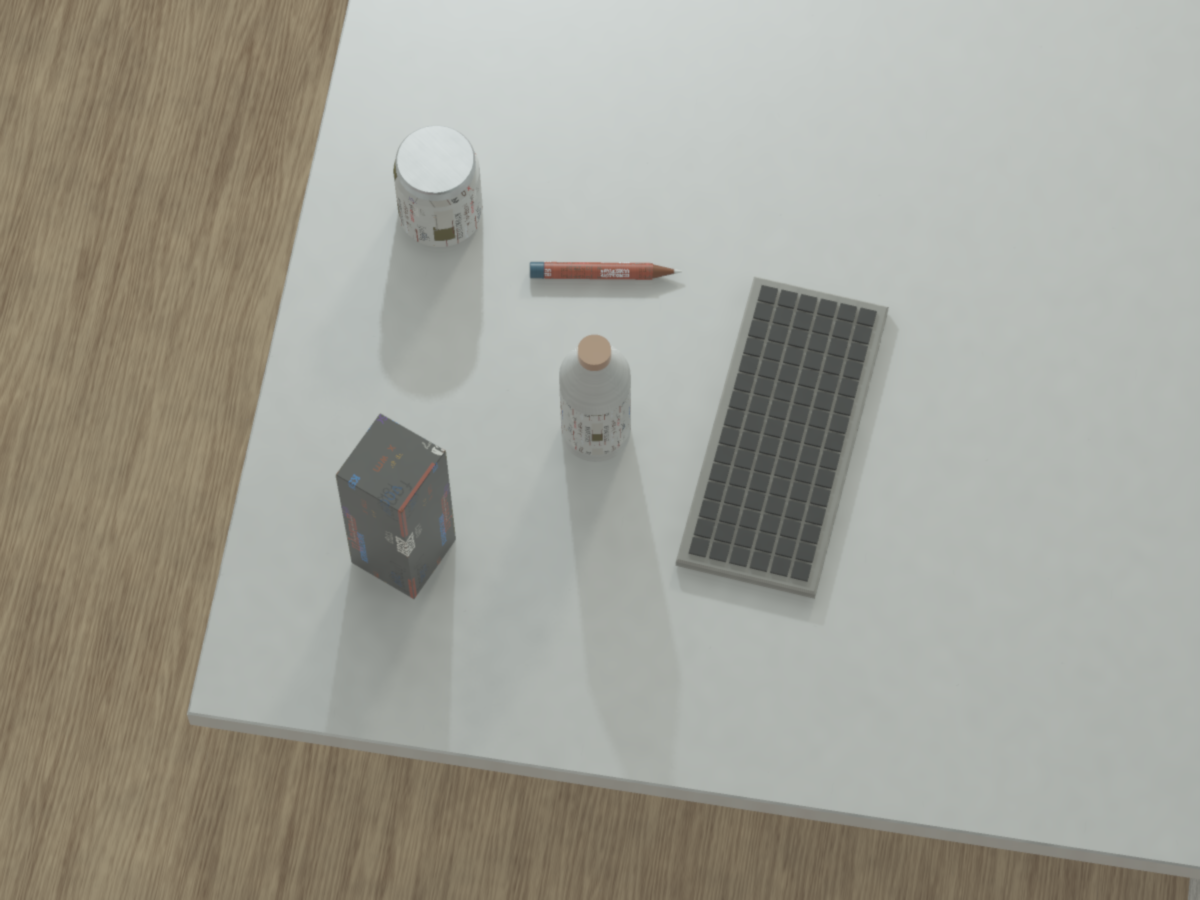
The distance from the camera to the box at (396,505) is 3.02 m.
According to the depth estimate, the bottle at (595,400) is 3.14 m from the camera.
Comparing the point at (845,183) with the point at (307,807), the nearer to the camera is the point at (845,183).
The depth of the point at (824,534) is 3.21 m.
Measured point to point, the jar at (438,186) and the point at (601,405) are 0.28 m apart.
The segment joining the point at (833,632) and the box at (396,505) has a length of 0.43 m.
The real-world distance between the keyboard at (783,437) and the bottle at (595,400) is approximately 0.20 m.
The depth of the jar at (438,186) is 3.26 m.
